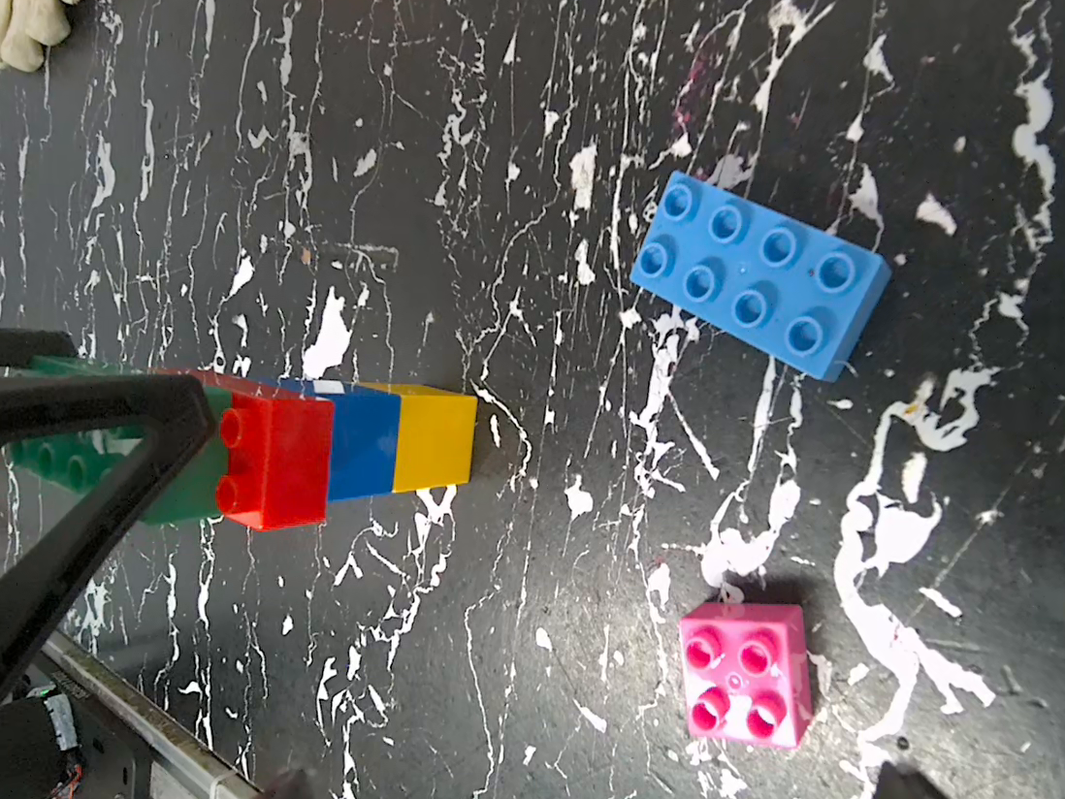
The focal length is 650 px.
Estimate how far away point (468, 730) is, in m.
0.257
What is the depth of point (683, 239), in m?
0.185
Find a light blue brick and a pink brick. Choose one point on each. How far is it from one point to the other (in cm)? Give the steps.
Light blue brick: at (774, 280), depth ~ 17.2 cm
Pink brick: at (741, 644), depth ~ 17.6 cm
Difference across the image ~ 9.1 cm
Depth difference = 17.6 - 17.2 = 0.4 cm
Straight-line distance = sqrt(difference across the image**2 + depth difference**2) = sqrt(9.1**2 + 0.4**2) = 9.1 cm
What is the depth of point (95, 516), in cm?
13.9
